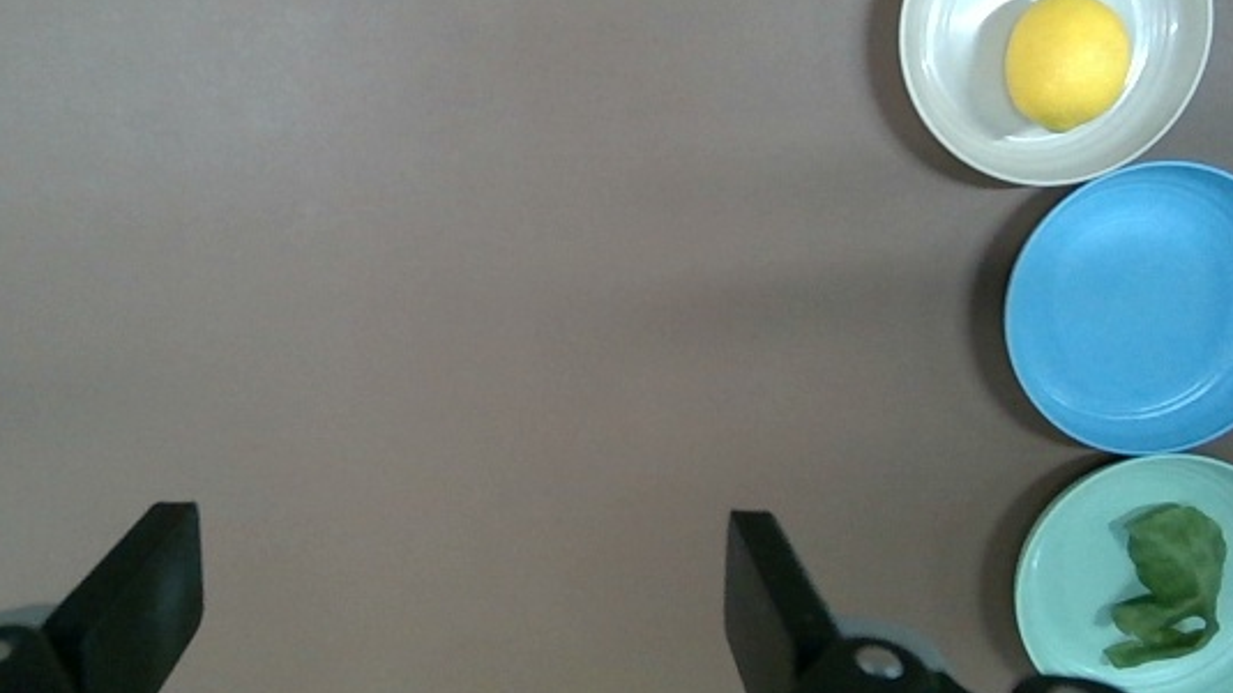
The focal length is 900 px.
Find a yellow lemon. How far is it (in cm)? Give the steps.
Position in the image: (1070, 47)
Endpoints: (1023, 17), (1111, 105)
Apparent size = √((1111 - 1023)² + (105 - 17)²) = 124 px
Real size ≈ 7.3 cm
Distance from the camera = focal length × real size / apparent size = 900 × 7.3 / 124 = 53.0 cm
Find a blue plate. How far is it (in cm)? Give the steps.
Position in the image: (1130, 282)
Endpoints: (1128, 169), (1128, 452)
Apparent size = 452 - 169 = 283 px
Real size ≈ 19.3 cm
Distance from the camera = focal length × real size / apparent size = 900 × 19.3 / 283 = 61.4 cm
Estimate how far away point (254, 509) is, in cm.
62.7
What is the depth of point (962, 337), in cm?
61.0
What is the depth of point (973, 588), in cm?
63.2
